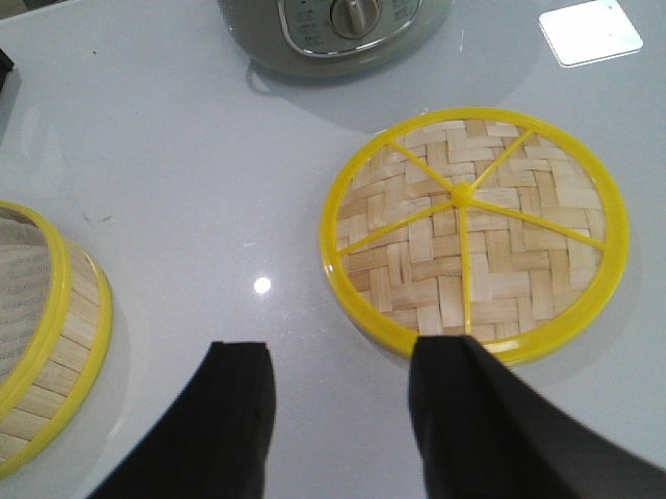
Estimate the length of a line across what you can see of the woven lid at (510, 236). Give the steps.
Physical span ≈ 21.5 cm
Edge pixels: (322, 223), (627, 245)
Span in pixels = √((627 - 322)² + (245 - 223)²) = 306 px
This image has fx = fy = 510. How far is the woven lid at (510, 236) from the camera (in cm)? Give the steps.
Distance = focal length × physical span / span in pixels = 510 × 21.5 / 306 = 35.8 cm
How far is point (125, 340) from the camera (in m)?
0.41
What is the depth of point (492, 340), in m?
0.33
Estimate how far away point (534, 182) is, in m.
0.37
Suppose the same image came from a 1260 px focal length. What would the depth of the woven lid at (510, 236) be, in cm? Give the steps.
Distance = focal length × physical span / span in pixels = 1260 × 21.5 / 306 = 88.5 cm
